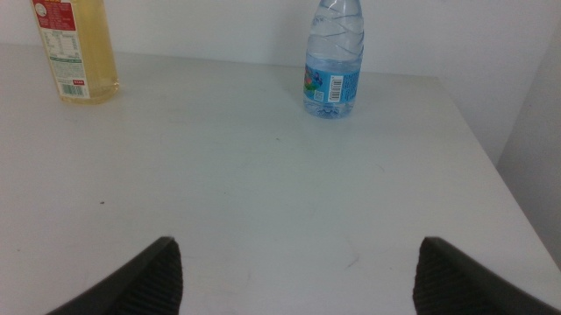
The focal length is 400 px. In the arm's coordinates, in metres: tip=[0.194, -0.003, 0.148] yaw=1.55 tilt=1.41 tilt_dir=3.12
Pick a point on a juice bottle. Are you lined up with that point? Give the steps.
Juice bottle: pixel (74, 52)
Spot straight below the gripper: below the picture
Error right in the picture ≈ -0.231 m
Error up in the picture ≈ 0.348 m
Picture right, in the arm's axes = (cos(yaw), sin(yaw)) = (cos(1.55), sin(1.55)) = (0.021, 1.000)
Picture up, in the arm's axes = (-sin(yaw), cos(yaw)) = (-1.000, 0.021)
Move = error right · picture right + error up · picture up = -0.231 · (0.021, 1.000) + 0.348 · (-1.000, 0.021) = (-0.353, -0.224) m
New position = tip + move = (0.194, -0.003) + (-0.353, -0.224) = (-0.159, -0.227) m
Distance to move = √((-0.353)² + (-0.224)²) = 0.418 m
Lined up (within 0.02 m)? 0.418 ≥ 0.02, so no
